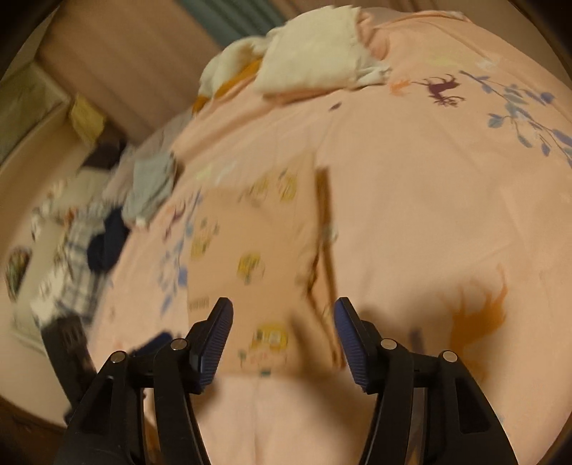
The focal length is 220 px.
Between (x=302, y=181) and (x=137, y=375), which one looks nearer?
(x=137, y=375)

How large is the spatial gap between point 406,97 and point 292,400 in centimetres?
40.7

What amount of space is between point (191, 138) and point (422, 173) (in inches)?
26.18

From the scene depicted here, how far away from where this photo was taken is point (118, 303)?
19.10 inches

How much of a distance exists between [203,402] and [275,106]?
0.60 metres

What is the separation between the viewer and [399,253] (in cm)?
16.1

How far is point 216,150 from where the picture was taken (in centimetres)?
55.3

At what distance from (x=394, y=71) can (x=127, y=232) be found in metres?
0.93

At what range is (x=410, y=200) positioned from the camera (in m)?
0.17

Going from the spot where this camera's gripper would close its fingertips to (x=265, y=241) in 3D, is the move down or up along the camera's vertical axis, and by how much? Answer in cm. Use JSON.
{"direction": "up", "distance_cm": 4.0}

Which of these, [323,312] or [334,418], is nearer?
[334,418]

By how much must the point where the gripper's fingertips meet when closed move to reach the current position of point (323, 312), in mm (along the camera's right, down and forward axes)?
(29, 16, 40)

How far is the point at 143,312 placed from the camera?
0.36m

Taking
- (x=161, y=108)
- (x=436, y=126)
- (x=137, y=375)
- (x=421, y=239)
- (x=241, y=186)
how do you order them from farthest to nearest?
(x=161, y=108)
(x=241, y=186)
(x=436, y=126)
(x=421, y=239)
(x=137, y=375)

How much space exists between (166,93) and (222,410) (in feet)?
5.39

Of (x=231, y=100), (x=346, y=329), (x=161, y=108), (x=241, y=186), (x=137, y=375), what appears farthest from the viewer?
(x=161, y=108)

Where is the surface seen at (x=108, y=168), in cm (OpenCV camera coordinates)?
(-116.9, -51.0, 103.9)

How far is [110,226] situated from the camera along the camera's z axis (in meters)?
0.65

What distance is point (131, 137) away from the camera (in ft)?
4.19

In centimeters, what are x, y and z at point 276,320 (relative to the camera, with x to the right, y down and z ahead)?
(-0.9, 6.4, 18.2)

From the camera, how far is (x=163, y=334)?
0.24m

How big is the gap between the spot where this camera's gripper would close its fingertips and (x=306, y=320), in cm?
5.0

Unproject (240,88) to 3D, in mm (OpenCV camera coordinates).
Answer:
(-133, -454, 509)

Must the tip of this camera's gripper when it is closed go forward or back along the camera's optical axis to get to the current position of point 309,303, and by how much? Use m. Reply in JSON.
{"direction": "forward", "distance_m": 0.048}

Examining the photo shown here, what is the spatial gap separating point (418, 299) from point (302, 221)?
0.13 meters

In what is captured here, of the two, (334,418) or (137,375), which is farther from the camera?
(334,418)

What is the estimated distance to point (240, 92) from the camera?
0.52m
